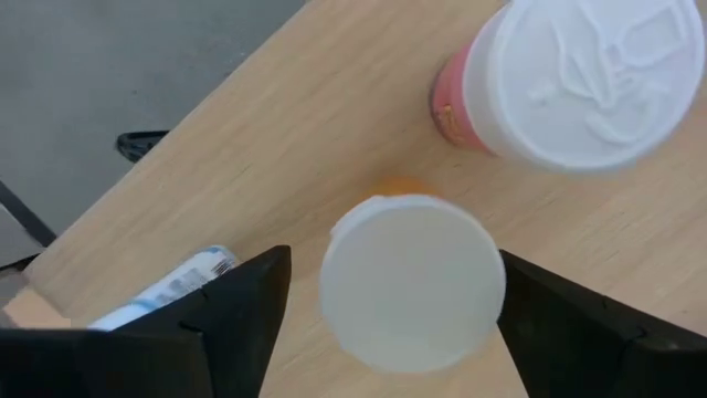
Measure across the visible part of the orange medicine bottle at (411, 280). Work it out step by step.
Real size ≈ 4.4 cm
Edges: (362, 360), (457, 206)
Apparent size = sqrt((457 - 362)^2 + (360 - 206)^2) = 181 px
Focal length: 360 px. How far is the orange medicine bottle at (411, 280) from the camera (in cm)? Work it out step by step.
Depth = focal length * real size / apparent size = 360 * 4.4 / 181 = 8.8 cm
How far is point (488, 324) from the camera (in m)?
0.084
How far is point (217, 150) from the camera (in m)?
0.143
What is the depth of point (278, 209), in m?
0.147
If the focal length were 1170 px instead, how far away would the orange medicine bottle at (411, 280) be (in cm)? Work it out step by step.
Depth = focal length * real size / apparent size = 1170 * 4.4 / 181 = 28.4 cm
